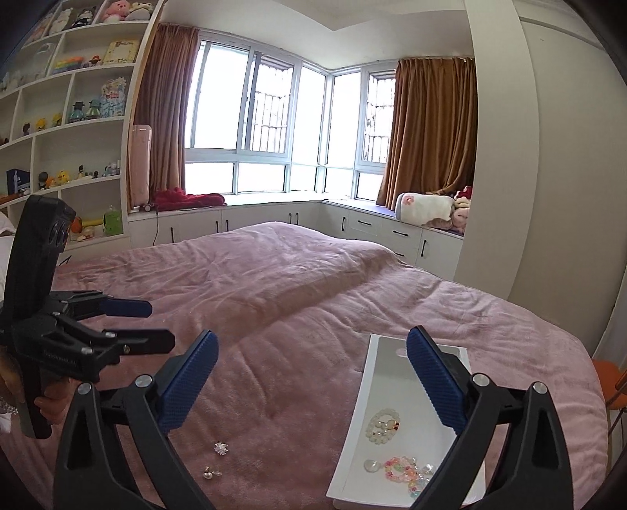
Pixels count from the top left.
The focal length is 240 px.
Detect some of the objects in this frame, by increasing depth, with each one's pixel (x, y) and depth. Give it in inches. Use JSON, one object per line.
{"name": "silver flower earring", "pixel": [220, 448], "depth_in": 9.8}
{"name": "white tray", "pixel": [389, 379], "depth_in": 16.1}
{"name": "pink blanket", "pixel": [293, 311], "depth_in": 22.6}
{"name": "pink suitcase", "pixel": [139, 169], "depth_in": 48.3}
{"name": "pink plush toy", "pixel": [459, 217], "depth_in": 57.4}
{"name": "red cloth", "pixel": [175, 199], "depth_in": 58.3}
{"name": "white rolled blanket", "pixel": [417, 209], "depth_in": 64.2}
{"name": "brown curtain", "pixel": [432, 147], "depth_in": 73.8}

